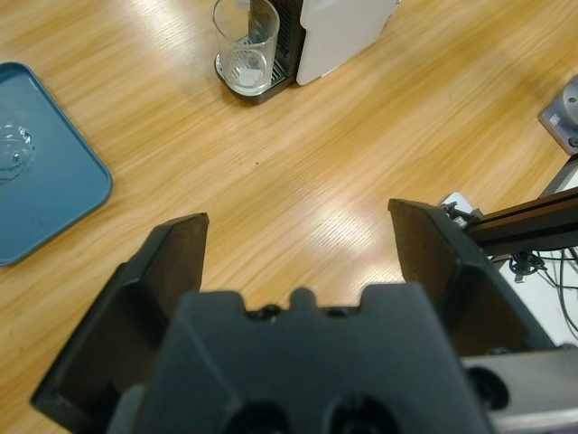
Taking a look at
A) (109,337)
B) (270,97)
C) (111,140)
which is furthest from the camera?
(270,97)

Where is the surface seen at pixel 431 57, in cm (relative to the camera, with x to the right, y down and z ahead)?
(23.6, -30.7, 46.1)

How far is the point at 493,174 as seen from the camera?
43.8 centimetres

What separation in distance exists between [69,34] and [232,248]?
14.80 inches

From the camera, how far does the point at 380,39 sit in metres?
0.449

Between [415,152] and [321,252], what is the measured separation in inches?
8.80

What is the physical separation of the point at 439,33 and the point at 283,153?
383 millimetres

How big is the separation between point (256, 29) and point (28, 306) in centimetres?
43.1

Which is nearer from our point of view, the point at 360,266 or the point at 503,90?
the point at 360,266

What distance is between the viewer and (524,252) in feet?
0.995

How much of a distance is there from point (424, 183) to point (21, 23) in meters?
0.628

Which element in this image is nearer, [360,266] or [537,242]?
[537,242]

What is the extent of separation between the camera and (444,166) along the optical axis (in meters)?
0.424

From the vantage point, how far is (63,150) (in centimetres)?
32.9

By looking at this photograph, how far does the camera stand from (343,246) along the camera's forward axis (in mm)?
372

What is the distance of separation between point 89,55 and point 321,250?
1.357 ft

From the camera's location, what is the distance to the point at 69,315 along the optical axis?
0.300 meters

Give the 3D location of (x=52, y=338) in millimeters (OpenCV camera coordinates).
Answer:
(-270, 116, 293)

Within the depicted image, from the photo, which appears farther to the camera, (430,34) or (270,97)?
(430,34)

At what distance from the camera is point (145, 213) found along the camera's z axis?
33.4 cm

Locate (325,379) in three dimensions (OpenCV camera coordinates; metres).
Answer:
(0.005, 0.023, 0.043)

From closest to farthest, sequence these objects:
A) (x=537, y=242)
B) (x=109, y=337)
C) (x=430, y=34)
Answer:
1. (x=109, y=337)
2. (x=537, y=242)
3. (x=430, y=34)

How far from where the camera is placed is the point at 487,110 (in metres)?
0.461
